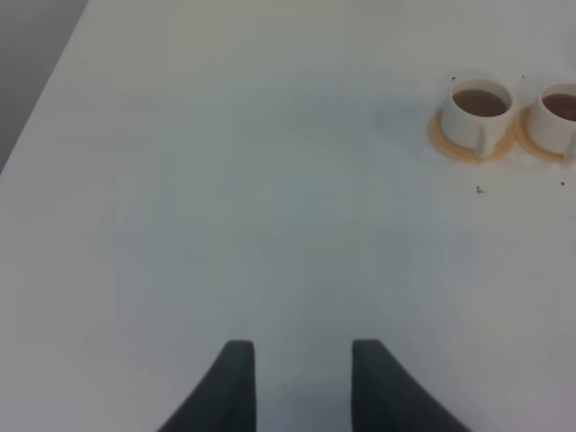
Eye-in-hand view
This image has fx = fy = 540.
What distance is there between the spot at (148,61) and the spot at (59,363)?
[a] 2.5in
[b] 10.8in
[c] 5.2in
[b]
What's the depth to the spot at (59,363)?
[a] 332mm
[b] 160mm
[a]
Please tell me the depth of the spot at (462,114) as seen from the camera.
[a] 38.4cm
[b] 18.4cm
[a]
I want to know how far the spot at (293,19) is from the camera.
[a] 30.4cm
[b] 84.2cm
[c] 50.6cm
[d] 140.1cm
[c]
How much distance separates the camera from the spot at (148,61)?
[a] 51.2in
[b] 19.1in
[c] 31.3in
[b]
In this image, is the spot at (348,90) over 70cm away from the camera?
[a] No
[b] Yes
[a]
